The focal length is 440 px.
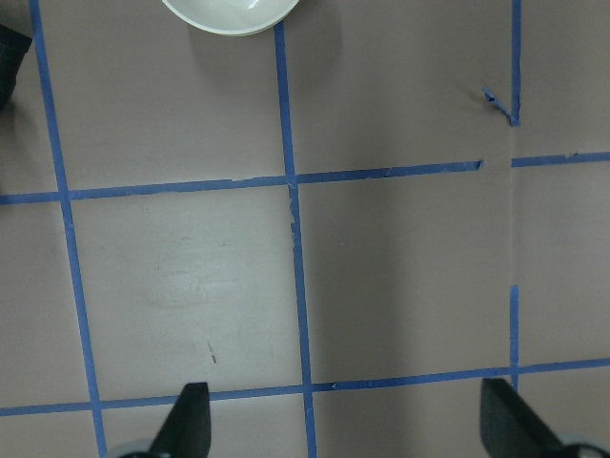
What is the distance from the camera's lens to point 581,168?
0.478m

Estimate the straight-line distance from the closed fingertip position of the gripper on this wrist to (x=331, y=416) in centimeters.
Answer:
38.7

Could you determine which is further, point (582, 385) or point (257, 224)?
point (582, 385)

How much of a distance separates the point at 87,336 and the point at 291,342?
0.226 meters

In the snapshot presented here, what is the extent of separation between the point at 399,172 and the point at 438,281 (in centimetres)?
13.0

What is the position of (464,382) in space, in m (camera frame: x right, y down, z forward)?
(0.182, 0.175, 0.513)

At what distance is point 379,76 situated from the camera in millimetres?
457

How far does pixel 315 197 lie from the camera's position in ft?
1.554

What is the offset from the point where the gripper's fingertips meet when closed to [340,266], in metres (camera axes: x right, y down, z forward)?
(0.024, -0.018, 0.326)

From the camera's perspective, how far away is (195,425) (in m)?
0.128

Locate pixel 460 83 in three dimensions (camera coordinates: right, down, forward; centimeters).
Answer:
(16.0, -15.3, 46.0)

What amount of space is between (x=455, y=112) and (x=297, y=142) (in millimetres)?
168

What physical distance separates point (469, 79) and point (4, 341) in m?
0.575

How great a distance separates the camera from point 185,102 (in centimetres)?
45.4

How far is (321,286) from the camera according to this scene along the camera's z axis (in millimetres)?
489

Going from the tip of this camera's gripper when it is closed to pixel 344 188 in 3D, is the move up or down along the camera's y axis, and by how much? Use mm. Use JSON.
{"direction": "up", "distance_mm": 103}

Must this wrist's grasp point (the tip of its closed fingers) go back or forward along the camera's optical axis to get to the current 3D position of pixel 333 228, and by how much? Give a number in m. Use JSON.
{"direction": "forward", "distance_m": 0.319}

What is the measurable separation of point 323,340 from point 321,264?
0.087 m

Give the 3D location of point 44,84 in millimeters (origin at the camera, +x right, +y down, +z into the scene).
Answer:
(-267, -148, 446)

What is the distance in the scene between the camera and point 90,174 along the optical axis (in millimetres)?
462

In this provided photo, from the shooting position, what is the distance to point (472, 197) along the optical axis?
0.479 meters

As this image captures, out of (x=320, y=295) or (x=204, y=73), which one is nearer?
(x=204, y=73)

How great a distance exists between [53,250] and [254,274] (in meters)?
0.215

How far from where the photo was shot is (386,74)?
0.457 metres
